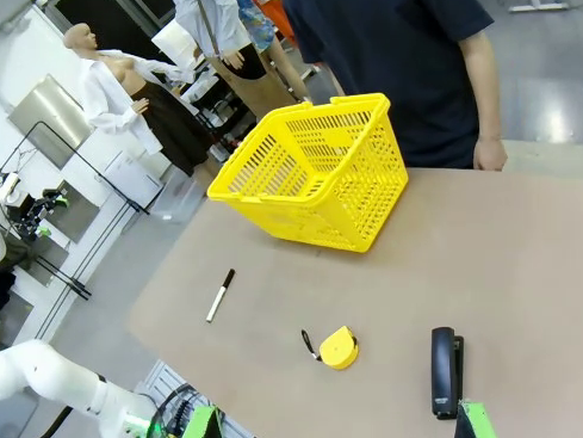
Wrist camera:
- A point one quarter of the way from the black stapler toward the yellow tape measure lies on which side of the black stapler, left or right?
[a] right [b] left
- [b] left
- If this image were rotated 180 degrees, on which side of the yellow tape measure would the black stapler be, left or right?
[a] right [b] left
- [b] left
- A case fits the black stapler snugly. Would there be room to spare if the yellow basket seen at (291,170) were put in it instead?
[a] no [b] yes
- [a] no
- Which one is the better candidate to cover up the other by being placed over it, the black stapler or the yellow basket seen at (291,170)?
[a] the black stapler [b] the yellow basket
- [b] the yellow basket
